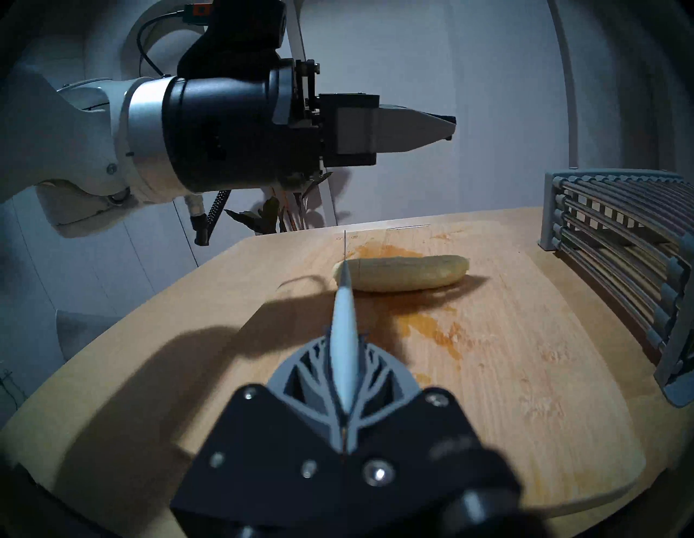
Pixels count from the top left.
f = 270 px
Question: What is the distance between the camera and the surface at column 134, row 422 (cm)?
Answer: 16.1 cm

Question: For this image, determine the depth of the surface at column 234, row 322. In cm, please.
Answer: 27.0 cm

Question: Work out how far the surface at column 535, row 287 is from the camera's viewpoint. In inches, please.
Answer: 7.8 in

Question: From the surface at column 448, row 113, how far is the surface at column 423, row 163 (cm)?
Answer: 29.6 cm

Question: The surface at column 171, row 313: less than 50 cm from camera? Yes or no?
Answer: Yes

